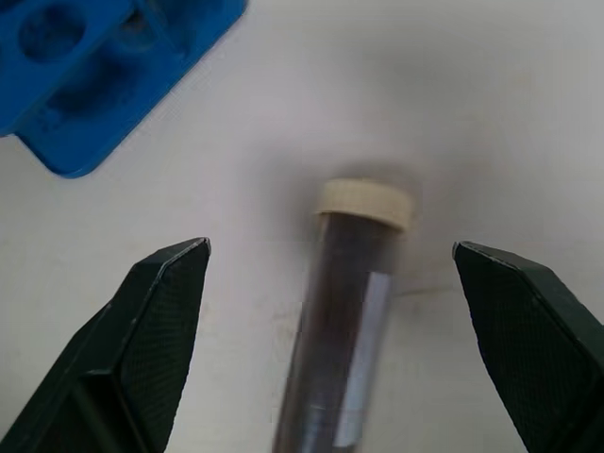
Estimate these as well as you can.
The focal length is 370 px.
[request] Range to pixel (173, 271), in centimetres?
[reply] 7.6 cm
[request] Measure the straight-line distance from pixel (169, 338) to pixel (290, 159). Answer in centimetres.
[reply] 10.6 cm
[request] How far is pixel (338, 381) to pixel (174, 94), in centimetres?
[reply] 14.9 cm
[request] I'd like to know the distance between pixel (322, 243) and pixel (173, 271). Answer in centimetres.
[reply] 7.0 cm
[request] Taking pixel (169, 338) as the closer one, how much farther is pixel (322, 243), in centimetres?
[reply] 6.4 cm
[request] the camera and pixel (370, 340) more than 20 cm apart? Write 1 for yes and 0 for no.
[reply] 0
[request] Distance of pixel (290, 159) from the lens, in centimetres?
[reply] 16.3 cm
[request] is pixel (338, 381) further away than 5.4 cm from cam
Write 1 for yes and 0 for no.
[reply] 1
